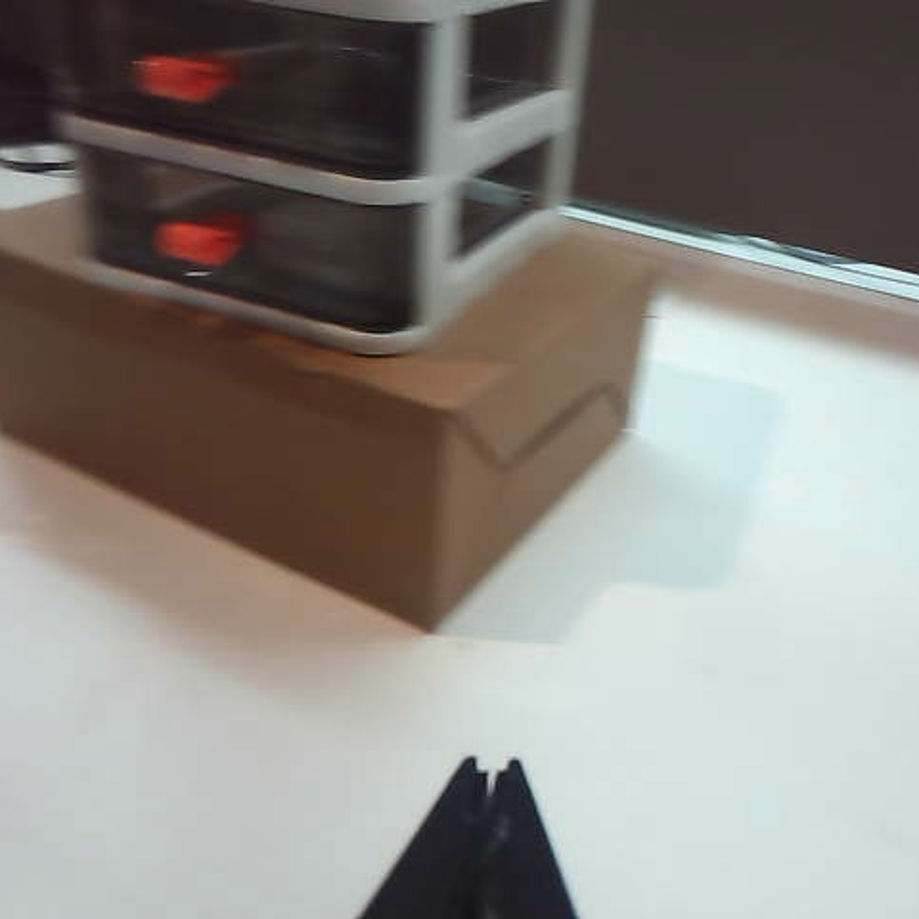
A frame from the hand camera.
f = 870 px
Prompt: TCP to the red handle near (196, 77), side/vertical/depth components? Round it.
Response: 11 centimeters to the left, then 4 centimeters up, then 22 centimeters forward.

